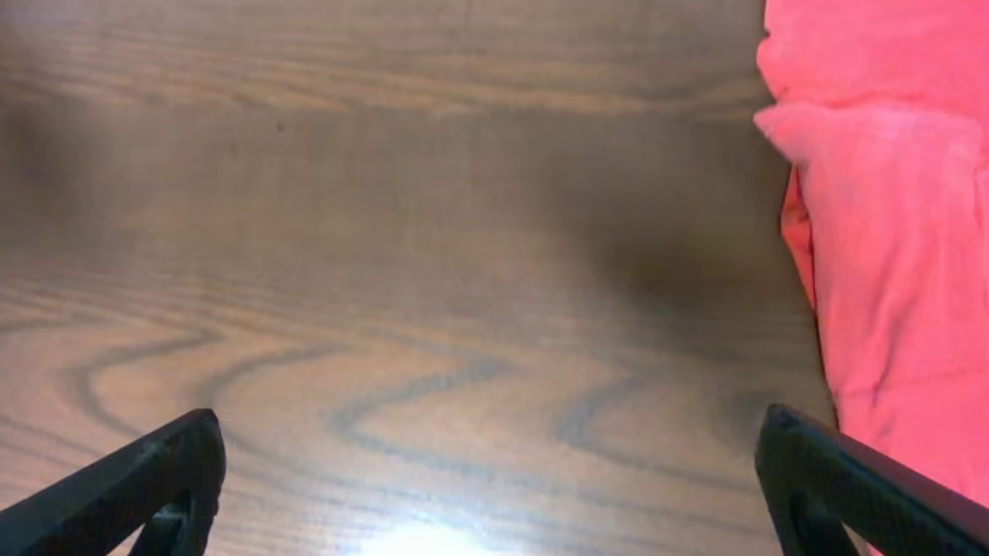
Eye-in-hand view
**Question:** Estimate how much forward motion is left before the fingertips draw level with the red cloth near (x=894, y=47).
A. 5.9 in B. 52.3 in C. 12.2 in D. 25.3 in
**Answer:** C

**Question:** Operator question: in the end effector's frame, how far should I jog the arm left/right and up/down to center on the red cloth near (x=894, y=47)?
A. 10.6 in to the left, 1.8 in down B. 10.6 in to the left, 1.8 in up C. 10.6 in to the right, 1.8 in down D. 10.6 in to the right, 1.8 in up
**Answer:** D

